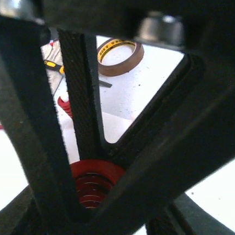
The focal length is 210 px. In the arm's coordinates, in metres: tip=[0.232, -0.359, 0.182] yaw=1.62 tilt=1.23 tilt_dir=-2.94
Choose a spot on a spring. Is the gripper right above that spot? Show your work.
Spring: at (91, 182)
Going straight down, the gripper lands at: (104, 181)
Error right in the image ~ 0.001 m
Error up in the image ~ -0.006 m
Image right, in the arm's axes = (cos(yaw), sin(yaw)) = (cos(1.62), sin(1.62)) = (-0.049, 0.999)
Image up, in the arm's axes = (-sin(yaw), cos(yaw)) = (-0.999, -0.049)
Move = error right * image right + error up * image up = 0.001 * (-0.049, 0.999) + (-0.006) * (-0.999, -0.049) = (0.006, 0.001) m
Goal = tip + move = (0.232, -0.359) + (0.006, 0.001) = (0.238, -0.358) m
Length of the move = sqrt(0.006**2 + 0.001**2) = 0.006 m
Lined up (within 0.02 m)? 0.006 < 0.02, so yes
